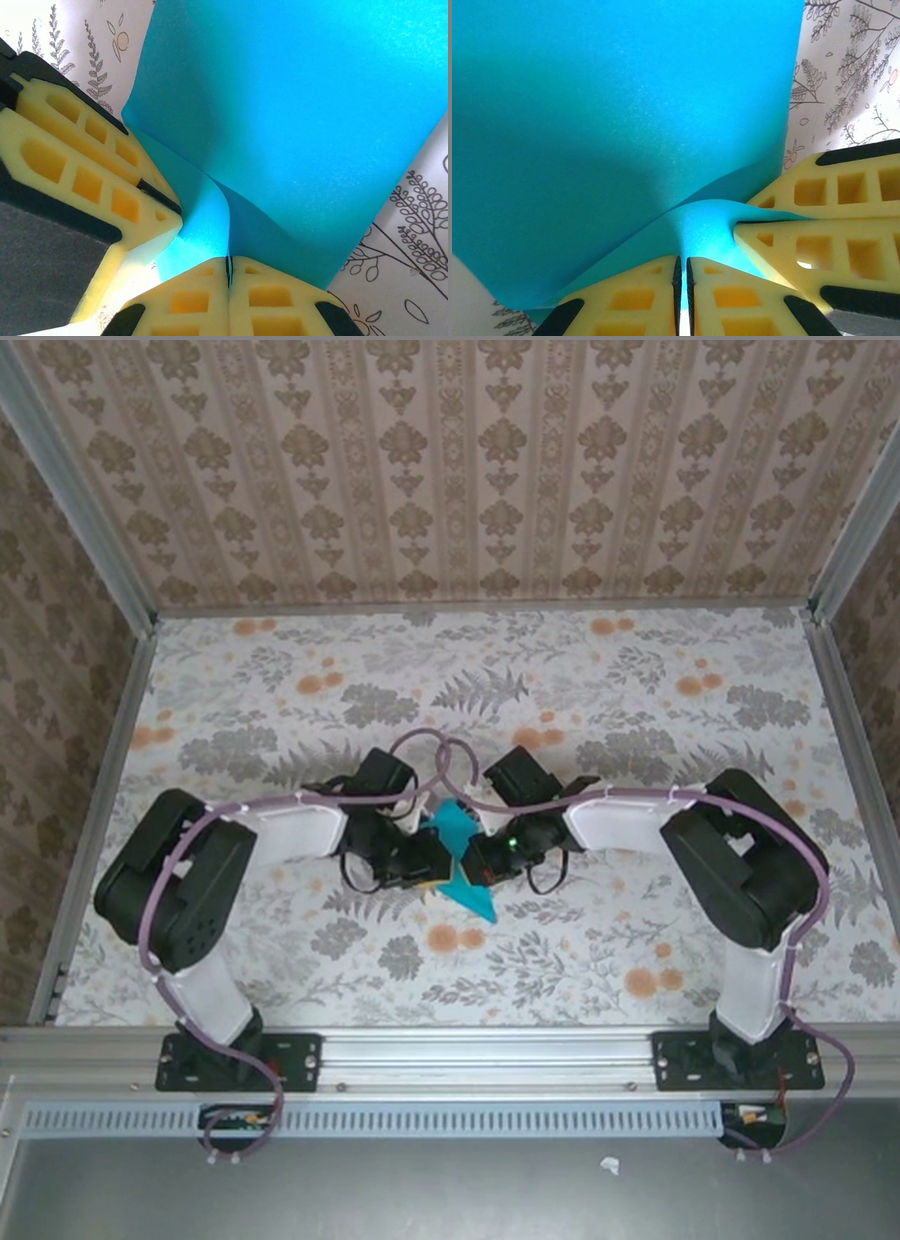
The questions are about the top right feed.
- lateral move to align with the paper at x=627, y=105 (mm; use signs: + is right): -14
